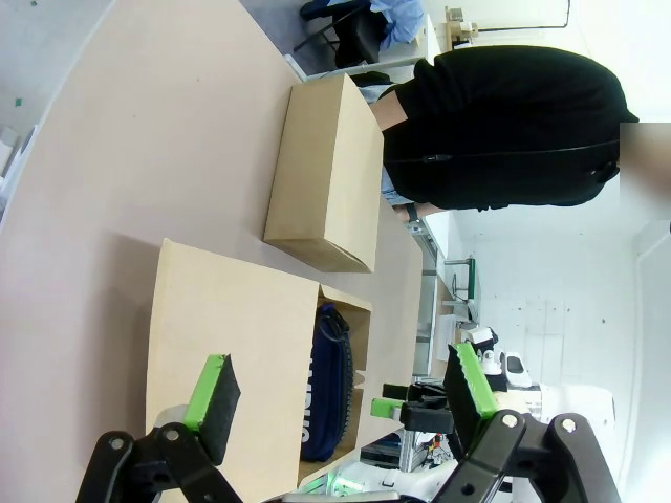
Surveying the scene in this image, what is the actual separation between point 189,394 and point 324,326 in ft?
0.737

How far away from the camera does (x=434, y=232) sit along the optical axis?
1598 millimetres

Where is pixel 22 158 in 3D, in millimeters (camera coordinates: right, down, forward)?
(-222, -70, 198)

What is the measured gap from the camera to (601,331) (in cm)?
316.0

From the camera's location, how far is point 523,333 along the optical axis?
136.23 inches

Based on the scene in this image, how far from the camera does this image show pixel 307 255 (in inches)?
19.96

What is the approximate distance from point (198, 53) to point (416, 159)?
0.573 m

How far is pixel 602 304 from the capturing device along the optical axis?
10.582ft

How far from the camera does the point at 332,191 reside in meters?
0.442

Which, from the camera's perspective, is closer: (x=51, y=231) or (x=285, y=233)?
(x=51, y=231)

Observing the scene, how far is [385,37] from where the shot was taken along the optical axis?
6.458 ft

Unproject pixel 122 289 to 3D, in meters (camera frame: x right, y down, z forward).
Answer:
(-0.179, 0.027, 0.284)

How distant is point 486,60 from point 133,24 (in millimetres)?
642

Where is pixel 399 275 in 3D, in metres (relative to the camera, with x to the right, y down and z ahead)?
(0.174, 0.048, 1.012)

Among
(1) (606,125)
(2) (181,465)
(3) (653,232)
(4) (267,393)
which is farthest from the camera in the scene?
(3) (653,232)

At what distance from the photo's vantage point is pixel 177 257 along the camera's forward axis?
0.274m

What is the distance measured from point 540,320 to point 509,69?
3.440 m

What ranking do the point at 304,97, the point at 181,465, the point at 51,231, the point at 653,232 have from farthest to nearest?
the point at 653,232 → the point at 304,97 → the point at 51,231 → the point at 181,465

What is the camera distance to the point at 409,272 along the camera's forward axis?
1.102 m

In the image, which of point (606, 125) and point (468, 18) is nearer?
point (606, 125)

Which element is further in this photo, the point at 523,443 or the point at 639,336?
the point at 639,336

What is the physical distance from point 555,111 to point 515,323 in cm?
333.0

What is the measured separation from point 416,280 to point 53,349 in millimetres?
1074
